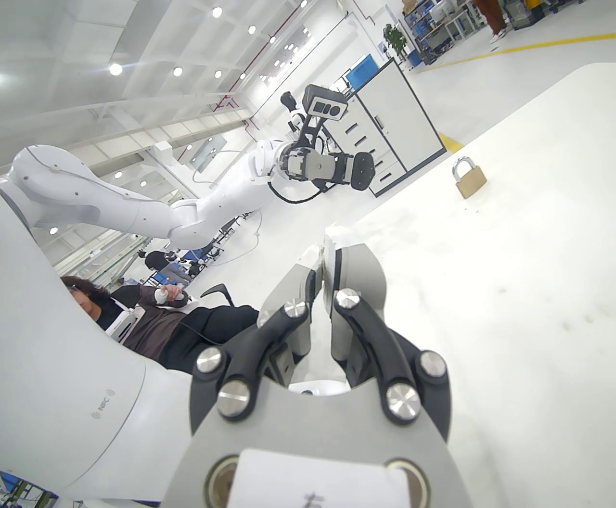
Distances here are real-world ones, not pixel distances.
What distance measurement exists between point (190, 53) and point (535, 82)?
521.9 cm

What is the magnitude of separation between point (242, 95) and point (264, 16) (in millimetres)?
1813

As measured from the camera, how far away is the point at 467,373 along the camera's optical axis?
21.1cm

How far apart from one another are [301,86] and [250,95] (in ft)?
4.37

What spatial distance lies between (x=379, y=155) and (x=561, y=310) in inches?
90.94

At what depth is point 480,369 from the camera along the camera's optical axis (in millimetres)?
206

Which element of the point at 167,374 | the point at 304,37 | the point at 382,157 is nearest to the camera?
the point at 167,374

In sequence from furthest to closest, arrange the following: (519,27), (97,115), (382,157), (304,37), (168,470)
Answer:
(304,37) > (97,115) > (519,27) > (382,157) > (168,470)

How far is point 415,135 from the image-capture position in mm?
2136

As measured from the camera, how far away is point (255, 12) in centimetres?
425.7

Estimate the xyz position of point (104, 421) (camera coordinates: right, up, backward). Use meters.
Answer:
(-0.284, -0.241, -0.271)

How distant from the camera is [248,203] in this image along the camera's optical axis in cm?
51.8

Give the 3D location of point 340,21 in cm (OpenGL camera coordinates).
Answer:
(59.9, 502.6, -495.0)

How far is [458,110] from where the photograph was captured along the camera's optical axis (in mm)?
2513

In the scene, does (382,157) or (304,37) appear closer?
(382,157)

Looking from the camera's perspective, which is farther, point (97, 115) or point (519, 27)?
point (97, 115)

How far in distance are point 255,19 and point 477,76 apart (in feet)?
14.52

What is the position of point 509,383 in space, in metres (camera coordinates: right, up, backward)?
(0.165, -0.119, -0.183)

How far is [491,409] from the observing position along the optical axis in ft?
0.59

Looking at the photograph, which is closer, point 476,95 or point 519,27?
point 476,95

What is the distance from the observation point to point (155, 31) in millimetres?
3082

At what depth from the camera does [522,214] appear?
0.934 ft

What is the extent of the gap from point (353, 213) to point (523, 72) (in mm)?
2163
